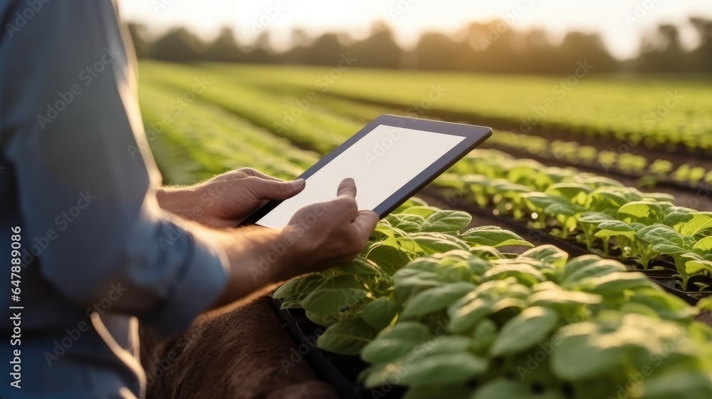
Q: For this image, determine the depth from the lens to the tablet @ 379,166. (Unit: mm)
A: approximately 995 millimeters
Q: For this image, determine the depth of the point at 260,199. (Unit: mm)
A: approximately 1025 millimeters
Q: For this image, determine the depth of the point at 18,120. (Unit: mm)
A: approximately 680 millimeters
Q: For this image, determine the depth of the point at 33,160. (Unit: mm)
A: approximately 681 millimeters
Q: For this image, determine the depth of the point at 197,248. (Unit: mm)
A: approximately 728 millimeters
